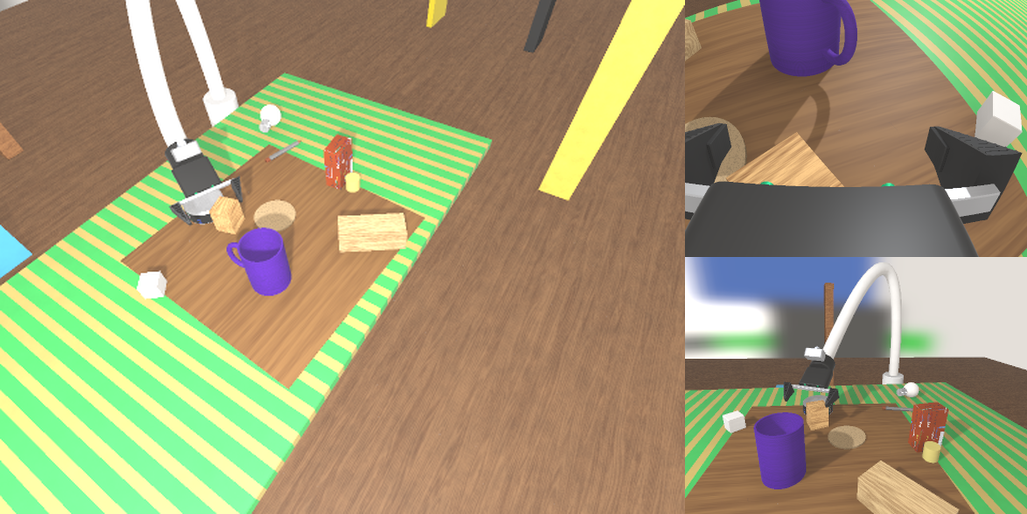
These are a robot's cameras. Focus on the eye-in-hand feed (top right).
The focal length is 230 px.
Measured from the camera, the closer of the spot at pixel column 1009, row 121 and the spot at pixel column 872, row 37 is the spot at pixel column 1009, row 121.
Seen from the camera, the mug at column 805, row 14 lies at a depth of 0.166 m.
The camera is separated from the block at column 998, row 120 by 0.177 m.
